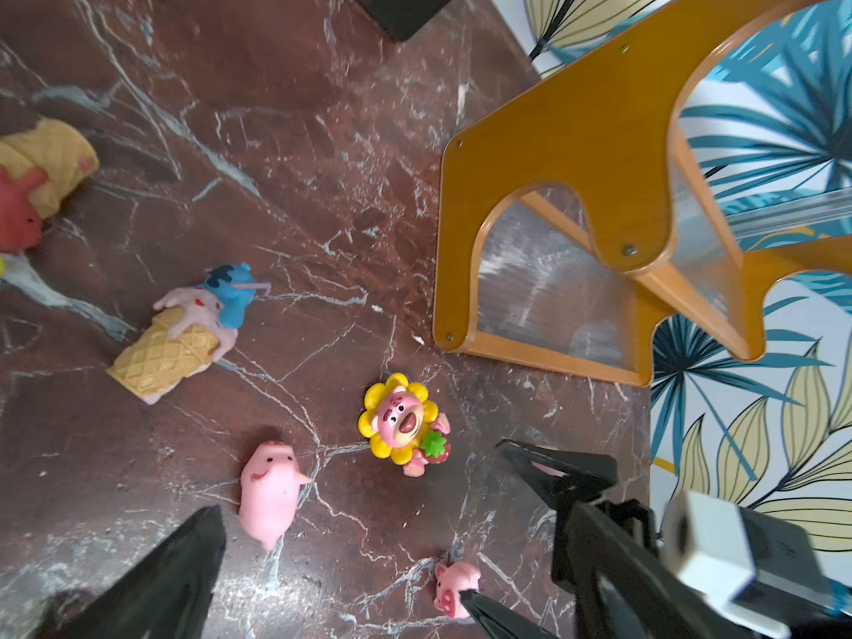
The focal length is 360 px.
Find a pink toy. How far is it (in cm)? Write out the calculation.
Pixel: (273, 477)
Opposite edges: (241, 481), (296, 505)
Size in the image = √((296 − 241)² + (505 − 481)²) = 60 px
True size ≈ 3.3 cm
Distance from the camera = focal length × true size ÷ size in the image = 360 × 3.3 ÷ 60 = 19.8 cm
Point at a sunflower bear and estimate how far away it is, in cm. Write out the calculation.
Pixel: (404, 424)
Opposite edges: (370, 446), (436, 405)
Size in the image = √((436 − 370)² + (446 − 405)²) = 78 px
True size ≈ 5.6 cm
Distance from the camera = focal length × true size ÷ size in the image = 360 × 5.6 ÷ 78 = 25.8 cm
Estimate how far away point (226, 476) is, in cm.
20.2
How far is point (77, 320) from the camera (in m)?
0.165
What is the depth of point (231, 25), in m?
0.223
